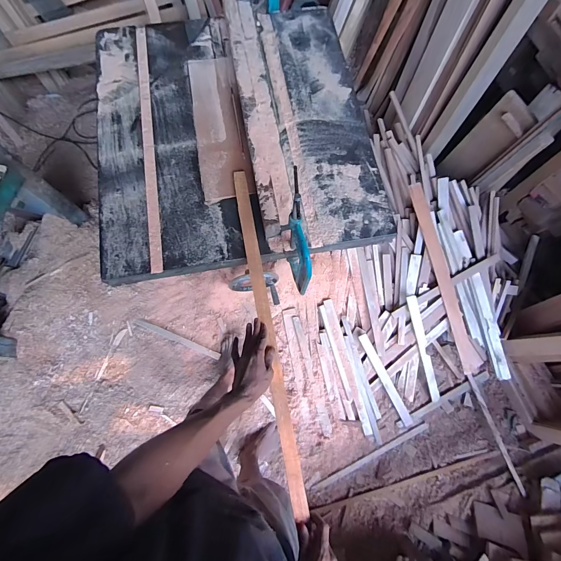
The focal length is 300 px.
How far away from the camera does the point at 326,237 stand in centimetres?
73.5

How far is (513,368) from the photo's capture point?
54.63 inches

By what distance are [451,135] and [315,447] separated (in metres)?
1.49

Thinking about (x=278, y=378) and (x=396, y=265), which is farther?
(x=396, y=265)

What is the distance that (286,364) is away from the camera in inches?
51.39

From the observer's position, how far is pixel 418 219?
4.197 ft

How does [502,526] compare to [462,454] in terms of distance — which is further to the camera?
[462,454]

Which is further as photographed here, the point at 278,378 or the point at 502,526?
the point at 502,526

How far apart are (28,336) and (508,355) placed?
2.12 m

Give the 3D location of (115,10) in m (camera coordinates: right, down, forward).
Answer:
(-0.899, -1.466, 1.647)

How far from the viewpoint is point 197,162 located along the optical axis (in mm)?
786

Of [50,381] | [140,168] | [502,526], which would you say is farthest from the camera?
[50,381]

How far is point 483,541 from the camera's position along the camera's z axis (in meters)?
1.12

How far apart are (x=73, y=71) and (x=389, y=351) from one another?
2416 mm

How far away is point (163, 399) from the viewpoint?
50.40 inches

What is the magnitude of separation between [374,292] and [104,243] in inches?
40.28

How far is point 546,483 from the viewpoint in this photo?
121.0 centimetres

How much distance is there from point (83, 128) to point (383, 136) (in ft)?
5.15

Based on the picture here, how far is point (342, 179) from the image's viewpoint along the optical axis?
2.563 feet

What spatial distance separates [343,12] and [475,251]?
1.14 meters

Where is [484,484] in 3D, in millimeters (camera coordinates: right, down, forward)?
(845, 845, 1256)

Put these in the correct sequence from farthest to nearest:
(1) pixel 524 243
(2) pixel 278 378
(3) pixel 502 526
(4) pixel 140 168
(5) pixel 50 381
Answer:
(1) pixel 524 243 > (5) pixel 50 381 > (3) pixel 502 526 > (4) pixel 140 168 > (2) pixel 278 378

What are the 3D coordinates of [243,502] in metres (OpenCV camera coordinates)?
(-0.066, 0.392, 0.536)
